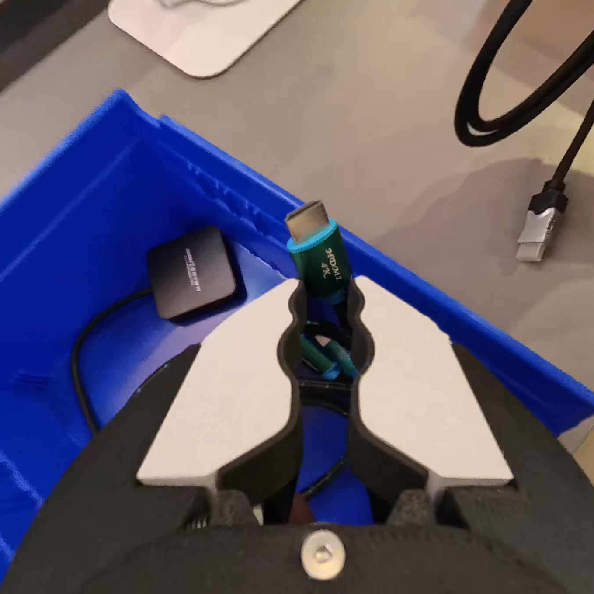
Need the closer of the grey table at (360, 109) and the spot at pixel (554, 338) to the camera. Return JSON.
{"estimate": "spot at pixel (554, 338)"}

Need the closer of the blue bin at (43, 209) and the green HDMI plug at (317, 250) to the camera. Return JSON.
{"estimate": "green HDMI plug"}

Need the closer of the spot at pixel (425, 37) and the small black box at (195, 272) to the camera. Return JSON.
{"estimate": "small black box at (195, 272)"}

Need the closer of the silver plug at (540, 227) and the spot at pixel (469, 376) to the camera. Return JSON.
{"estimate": "spot at pixel (469, 376)"}

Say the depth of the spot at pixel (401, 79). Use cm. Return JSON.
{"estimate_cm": 30.8}

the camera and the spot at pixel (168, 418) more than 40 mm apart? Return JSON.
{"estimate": true}

